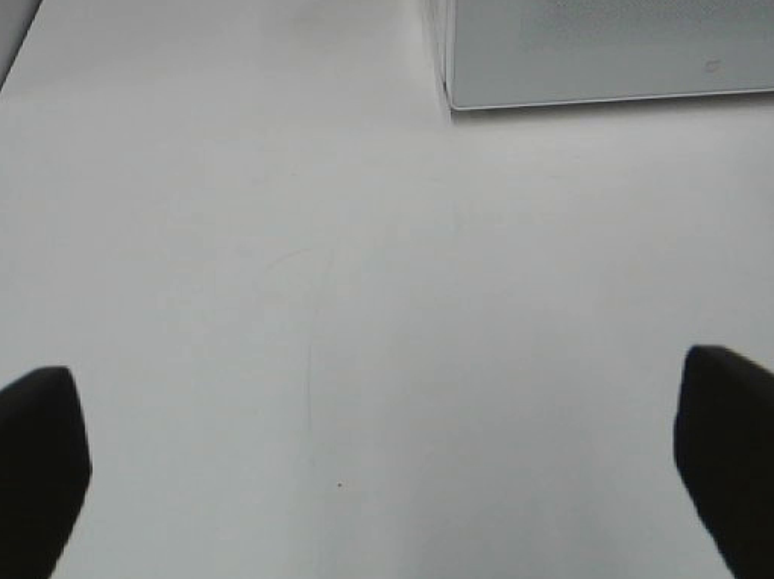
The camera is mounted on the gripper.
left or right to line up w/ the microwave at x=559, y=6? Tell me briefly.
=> Confirmed: right.
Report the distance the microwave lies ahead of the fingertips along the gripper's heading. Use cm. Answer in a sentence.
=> It's 38.2cm.
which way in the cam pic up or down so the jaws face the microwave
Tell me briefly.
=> Up, as the camera sees it.
